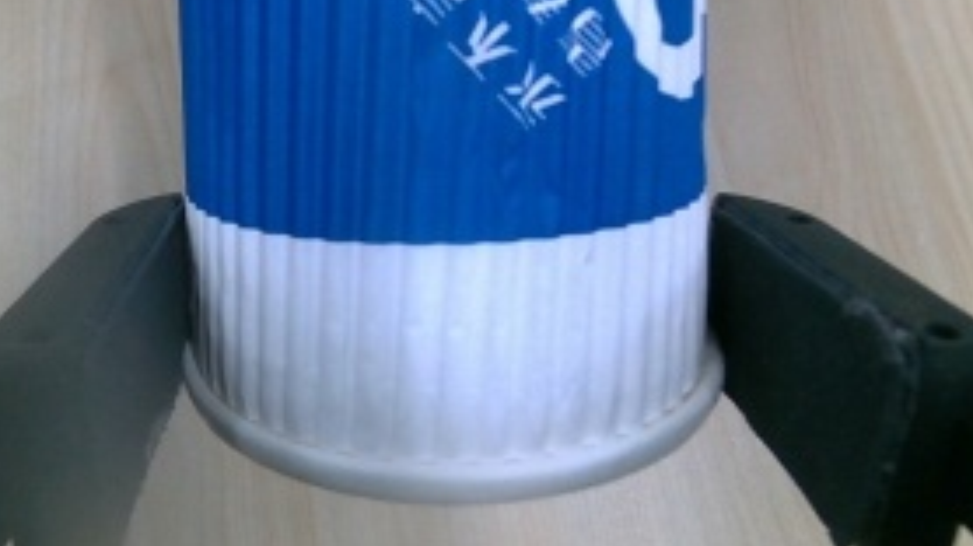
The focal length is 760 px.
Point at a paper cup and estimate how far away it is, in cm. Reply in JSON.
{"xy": [453, 351], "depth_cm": 7.1}
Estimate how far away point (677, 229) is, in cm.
7.6
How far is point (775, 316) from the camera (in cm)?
8.1
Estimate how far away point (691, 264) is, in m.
0.08
